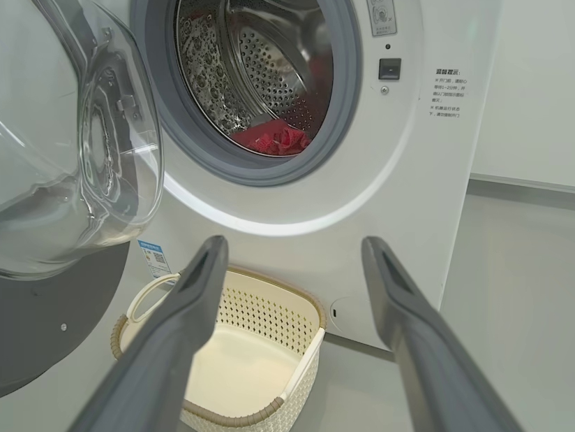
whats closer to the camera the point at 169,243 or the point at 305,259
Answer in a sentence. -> Comparing how far the point at 169,243 and the point at 305,259 are from the camera, the nearer is the point at 305,259.
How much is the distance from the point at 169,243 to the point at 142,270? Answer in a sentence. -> Measured point to point, the point at 169,243 and the point at 142,270 are 221 mm apart.
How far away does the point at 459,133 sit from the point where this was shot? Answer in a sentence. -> The distance between the lens and the point at 459,133 is 341 mm.
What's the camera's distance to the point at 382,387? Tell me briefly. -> The depth of the point at 382,387 is 511 mm.
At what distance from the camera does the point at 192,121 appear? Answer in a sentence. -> The camera is separated from the point at 192,121 by 542 mm.
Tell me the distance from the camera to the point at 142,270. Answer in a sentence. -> Seen from the camera, the point at 142,270 lies at a depth of 779 mm.
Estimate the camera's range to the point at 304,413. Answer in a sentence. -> The point at 304,413 lies at roughly 484 mm from the camera.
